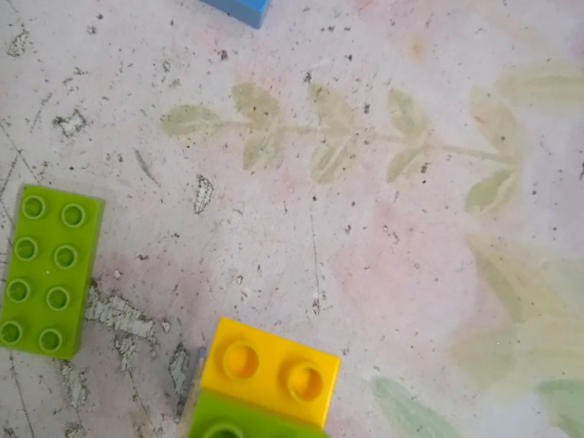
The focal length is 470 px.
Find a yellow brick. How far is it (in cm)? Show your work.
Location: (270, 372)
Endpoints: (210, 351), (332, 394)
Size in pixels = √((332 - 210)² + (394 - 351)²) = 129 px
True size ≈ 3.1 cm
Depth = focal length · true size / size in pixels = 470 · 3.1 / 129 = 11.3 cm
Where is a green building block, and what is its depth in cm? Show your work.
Location: (56, 216)
Endpoints: (9, 265), (88, 279)
Size in pixels = √((88 - 9)² + (279 - 265)²) = 80 px
True size ≈ 3.3 cm
Depth = focal length · true size / size in pixels = 470 · 3.3 / 80 = 19.4 cm
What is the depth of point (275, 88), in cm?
20.4
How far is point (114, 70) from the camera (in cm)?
20.1
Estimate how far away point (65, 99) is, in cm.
20.1
